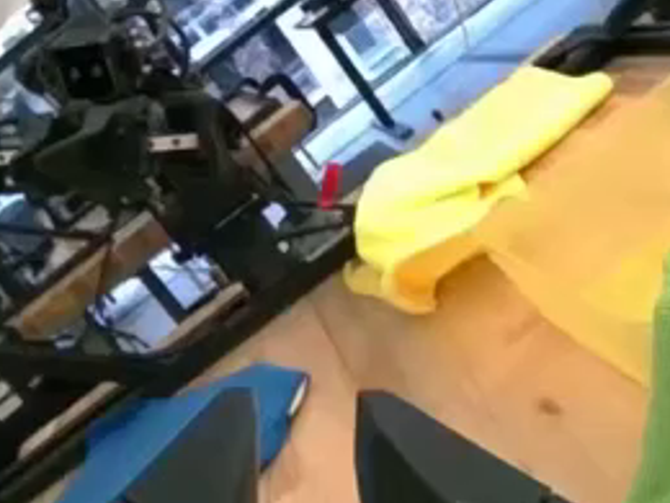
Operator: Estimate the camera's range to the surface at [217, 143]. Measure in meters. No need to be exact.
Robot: 0.61 m
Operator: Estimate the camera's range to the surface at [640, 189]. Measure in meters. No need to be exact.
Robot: 0.50 m
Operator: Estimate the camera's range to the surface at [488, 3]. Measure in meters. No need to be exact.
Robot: 3.80 m
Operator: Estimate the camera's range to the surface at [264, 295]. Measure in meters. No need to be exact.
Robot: 0.77 m
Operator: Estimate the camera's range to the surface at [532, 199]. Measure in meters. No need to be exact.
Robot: 0.48 m
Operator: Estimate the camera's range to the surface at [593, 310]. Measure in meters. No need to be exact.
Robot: 0.40 m
